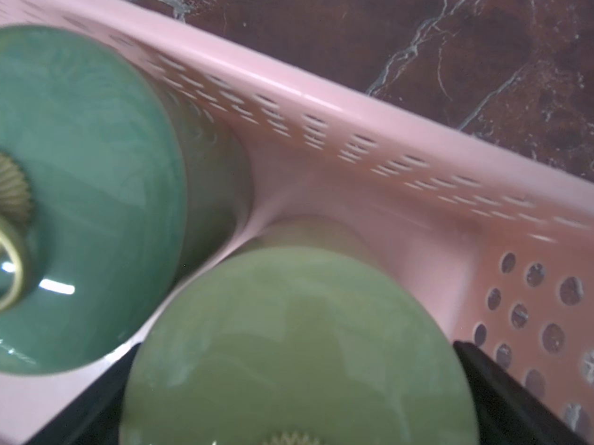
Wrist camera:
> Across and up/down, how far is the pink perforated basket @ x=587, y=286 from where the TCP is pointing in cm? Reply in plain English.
Shift it 8.4 centimeters right and 1.9 centimeters up.
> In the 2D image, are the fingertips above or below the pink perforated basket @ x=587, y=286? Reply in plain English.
In the 2D image, the fingertips are below the pink perforated basket @ x=587, y=286.
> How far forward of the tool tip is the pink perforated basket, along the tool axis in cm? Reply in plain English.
Roughly 0.9 centimeters ahead of the tips.
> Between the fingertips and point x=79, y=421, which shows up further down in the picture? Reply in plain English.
In the picture, point x=79, y=421 appears further down.
